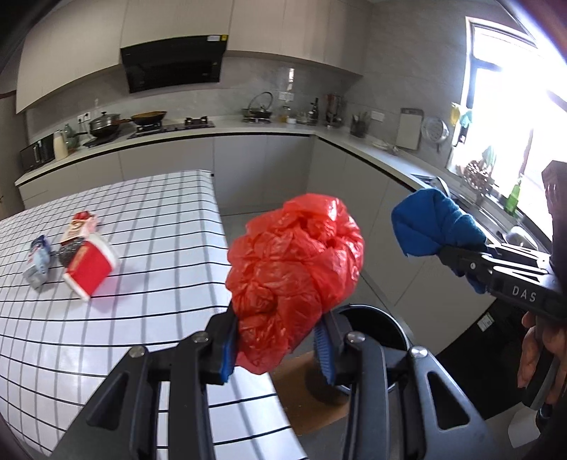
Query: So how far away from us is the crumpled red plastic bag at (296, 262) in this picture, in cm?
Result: 9.1 cm
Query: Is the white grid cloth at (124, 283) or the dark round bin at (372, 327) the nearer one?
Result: the white grid cloth
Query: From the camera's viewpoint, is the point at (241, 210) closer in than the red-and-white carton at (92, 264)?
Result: no
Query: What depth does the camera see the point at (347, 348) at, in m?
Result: 0.072 m
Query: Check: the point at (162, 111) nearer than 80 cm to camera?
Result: no
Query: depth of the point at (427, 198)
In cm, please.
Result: 16.1 cm
